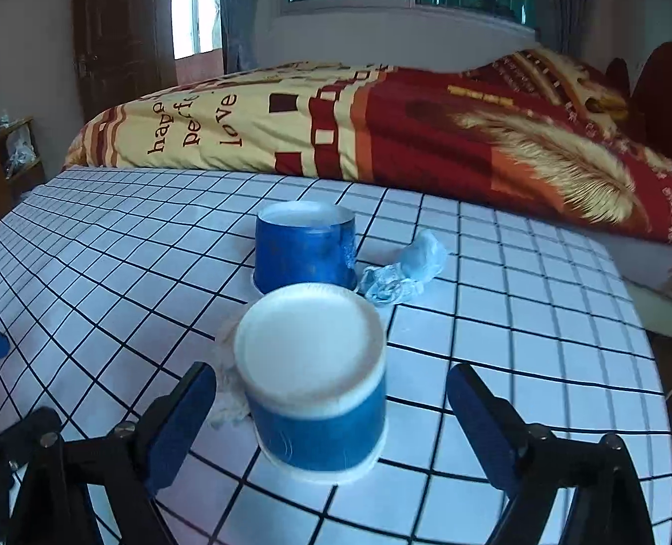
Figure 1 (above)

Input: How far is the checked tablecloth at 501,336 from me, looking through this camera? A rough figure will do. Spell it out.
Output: Twenty centimetres.
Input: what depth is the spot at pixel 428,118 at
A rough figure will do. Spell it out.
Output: Thirty-six centimetres.
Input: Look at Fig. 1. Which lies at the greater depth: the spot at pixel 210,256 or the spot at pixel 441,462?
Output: The spot at pixel 210,256.
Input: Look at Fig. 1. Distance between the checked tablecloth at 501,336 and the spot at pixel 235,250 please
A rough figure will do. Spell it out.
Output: Twenty-four centimetres.
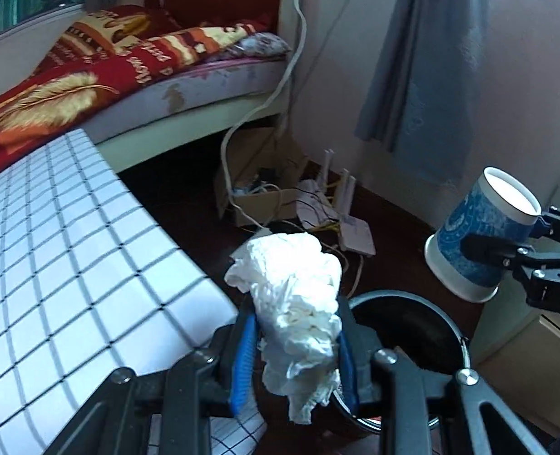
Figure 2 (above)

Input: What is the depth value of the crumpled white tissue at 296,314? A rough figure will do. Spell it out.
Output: Ten centimetres.
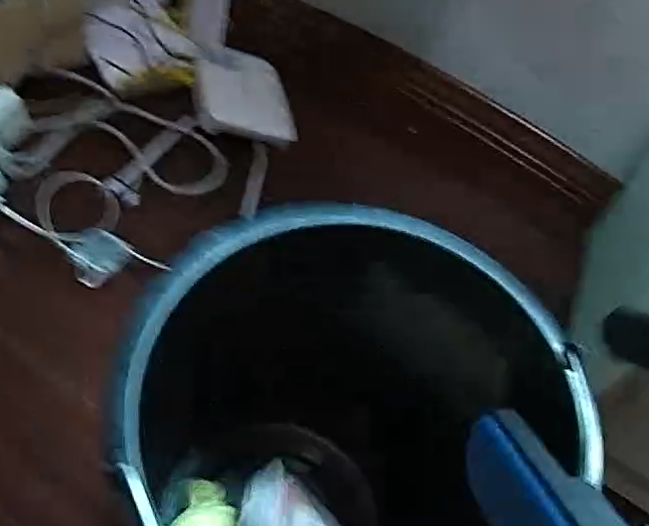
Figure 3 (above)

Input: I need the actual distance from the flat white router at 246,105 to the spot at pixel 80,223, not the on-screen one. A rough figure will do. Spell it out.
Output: Twenty-four centimetres.
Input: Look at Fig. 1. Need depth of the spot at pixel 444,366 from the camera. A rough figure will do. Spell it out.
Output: Eighteen centimetres.
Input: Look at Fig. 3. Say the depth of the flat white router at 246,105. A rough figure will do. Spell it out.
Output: Sixty-eight centimetres.
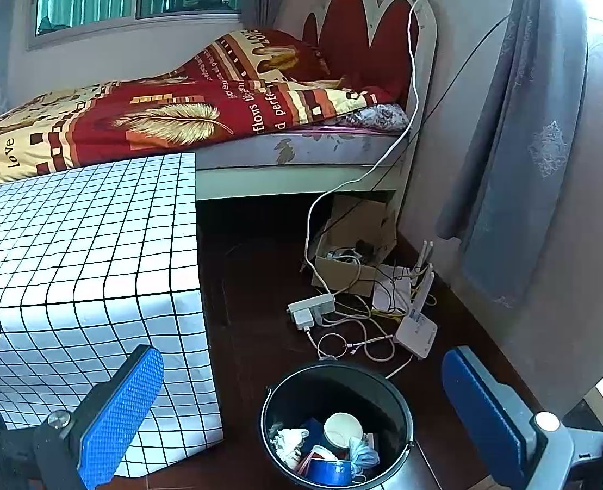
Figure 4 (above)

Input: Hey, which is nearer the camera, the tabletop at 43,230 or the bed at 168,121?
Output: The tabletop.
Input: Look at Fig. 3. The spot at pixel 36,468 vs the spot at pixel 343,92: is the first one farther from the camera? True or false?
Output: False.
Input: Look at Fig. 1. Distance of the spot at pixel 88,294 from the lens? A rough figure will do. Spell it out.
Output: Twenty-three centimetres.
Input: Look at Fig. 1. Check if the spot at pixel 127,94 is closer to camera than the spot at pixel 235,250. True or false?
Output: False.
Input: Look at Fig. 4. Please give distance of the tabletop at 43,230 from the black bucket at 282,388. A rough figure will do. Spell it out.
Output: Fifty-two centimetres.
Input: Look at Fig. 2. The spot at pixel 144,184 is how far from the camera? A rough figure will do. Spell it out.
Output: One hundred four centimetres.
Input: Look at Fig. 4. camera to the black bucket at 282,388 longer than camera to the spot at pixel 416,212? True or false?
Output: False.
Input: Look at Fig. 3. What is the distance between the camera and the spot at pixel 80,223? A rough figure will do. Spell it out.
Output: Fifty-seven centimetres.
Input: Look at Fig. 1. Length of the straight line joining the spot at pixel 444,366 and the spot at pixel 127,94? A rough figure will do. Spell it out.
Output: Two hundred sixty-eight centimetres.
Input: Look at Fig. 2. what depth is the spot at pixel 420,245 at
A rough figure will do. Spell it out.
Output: Eighty-three centimetres.
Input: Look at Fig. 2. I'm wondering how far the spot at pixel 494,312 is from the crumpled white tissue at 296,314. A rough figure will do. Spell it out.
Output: Seventy-four centimetres.
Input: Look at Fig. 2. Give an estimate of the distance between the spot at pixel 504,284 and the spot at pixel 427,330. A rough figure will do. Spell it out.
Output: Forty-two centimetres.
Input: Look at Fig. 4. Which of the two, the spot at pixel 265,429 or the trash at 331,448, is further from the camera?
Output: The trash at 331,448.
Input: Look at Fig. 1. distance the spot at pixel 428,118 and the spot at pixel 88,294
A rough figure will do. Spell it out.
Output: Forty-five centimetres.
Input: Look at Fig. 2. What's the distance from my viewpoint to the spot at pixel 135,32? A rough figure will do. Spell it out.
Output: Ninety-four centimetres.
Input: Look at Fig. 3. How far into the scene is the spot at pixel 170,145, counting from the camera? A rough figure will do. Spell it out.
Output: Sixty-six centimetres.
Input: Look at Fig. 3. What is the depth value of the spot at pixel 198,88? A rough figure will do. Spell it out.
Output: Sixty-six centimetres.
